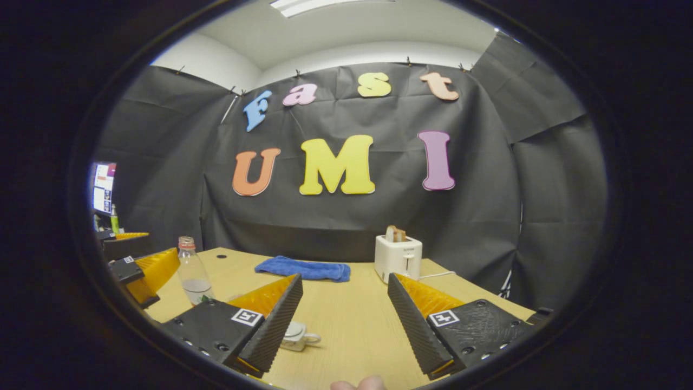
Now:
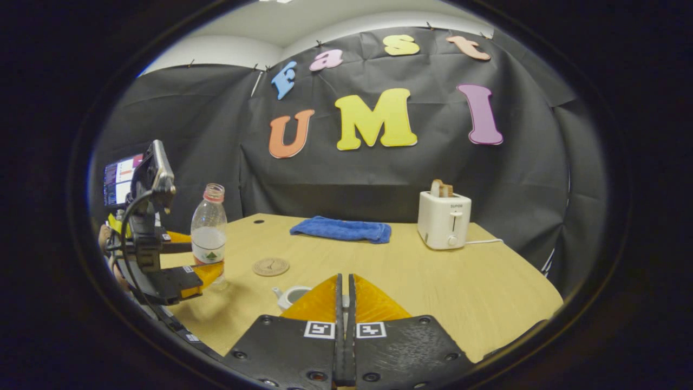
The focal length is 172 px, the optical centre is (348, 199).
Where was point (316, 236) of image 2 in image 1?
[281, 275]
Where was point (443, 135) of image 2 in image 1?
[399, 183]
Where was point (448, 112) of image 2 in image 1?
[405, 161]
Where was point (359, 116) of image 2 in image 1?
[322, 162]
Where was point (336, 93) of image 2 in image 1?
[303, 135]
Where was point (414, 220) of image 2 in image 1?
[372, 259]
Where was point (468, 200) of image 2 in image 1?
[419, 243]
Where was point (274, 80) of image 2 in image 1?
[246, 108]
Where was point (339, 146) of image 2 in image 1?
[301, 190]
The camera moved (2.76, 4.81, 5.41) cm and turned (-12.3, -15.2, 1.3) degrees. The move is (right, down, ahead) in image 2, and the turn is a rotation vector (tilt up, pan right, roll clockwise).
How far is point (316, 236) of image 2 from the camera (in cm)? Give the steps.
Match in image 1: (281, 275)
Lens distortion: too large to triangulate
Estimated depth ≈ 58.2 cm
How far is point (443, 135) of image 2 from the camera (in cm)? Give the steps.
Match in image 1: (399, 183)
Lens distortion: too large to triangulate
Estimated depth ≈ 53.6 cm
